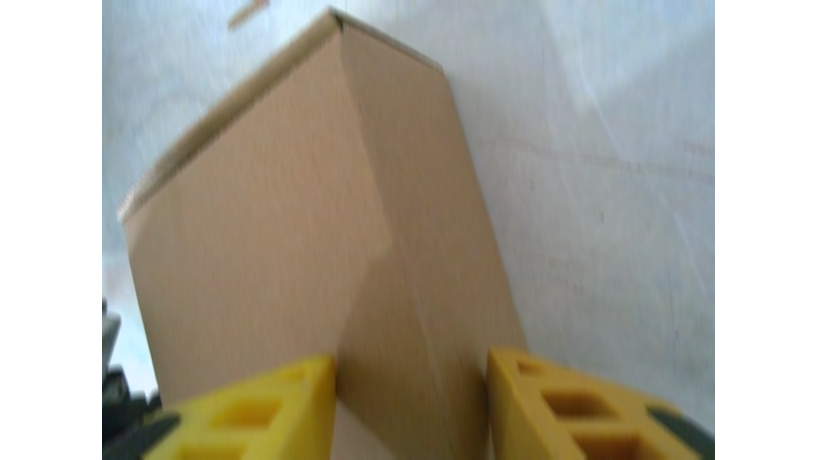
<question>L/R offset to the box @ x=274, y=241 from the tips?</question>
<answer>3.6 centimeters left</answer>
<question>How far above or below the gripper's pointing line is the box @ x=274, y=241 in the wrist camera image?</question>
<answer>2.6 centimeters up</answer>
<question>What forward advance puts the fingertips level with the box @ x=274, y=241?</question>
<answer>2.1 centimeters</answer>
